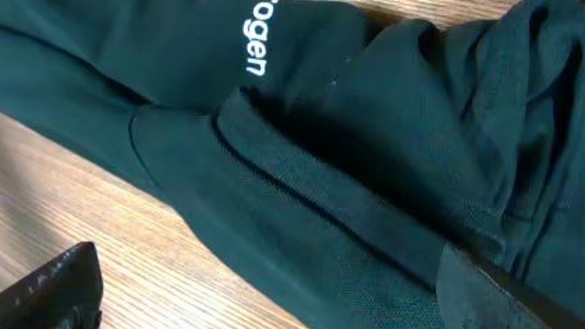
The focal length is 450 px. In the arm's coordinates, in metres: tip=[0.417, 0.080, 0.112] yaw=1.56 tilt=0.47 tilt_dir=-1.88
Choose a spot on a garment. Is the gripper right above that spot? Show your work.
Garment: pixel (347, 144)
Where the gripper would land: (374, 143)
Error right in the image: about -0.010 m
Error up in the image: about -0.003 m
Image right, in the arm's axes = (cos(yaw), sin(yaw)) = (cos(1.56), sin(1.56)) = (0.011, 1.000)
Image up, in the arm's axes = (-sin(yaw), cos(yaw)) = (-1.000, 0.011)
Move = error right * image right + error up * image up = -0.010 * (0.011, 1.000) + (-0.003) * (-1.000, 0.011) = (0.003, -0.010) m
Target = tip + move = (0.417, 0.080) + (0.003, -0.010) = (0.420, 0.070) m
Length of the move = sqrt(0.003^2 + (-0.010)^2) = 0.010 m
Lined up (within 0.02 m)? 0.010 < 0.02, so yes
